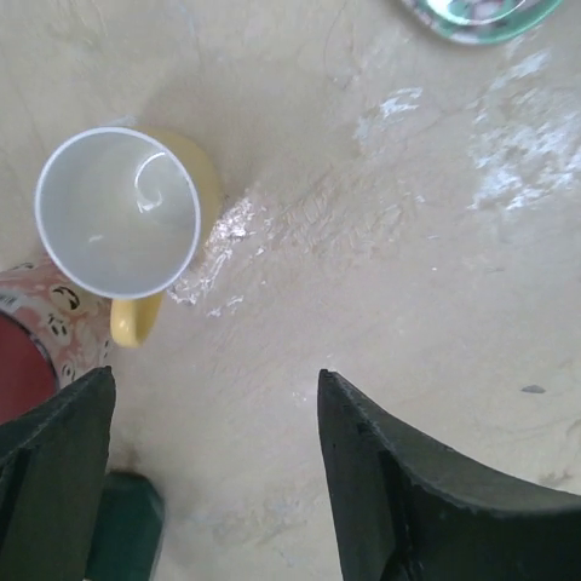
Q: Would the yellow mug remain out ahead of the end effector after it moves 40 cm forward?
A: no
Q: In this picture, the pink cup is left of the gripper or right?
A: left
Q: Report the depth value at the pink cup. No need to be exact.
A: 26 cm
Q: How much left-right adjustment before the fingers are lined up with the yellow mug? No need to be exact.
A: left 6 cm
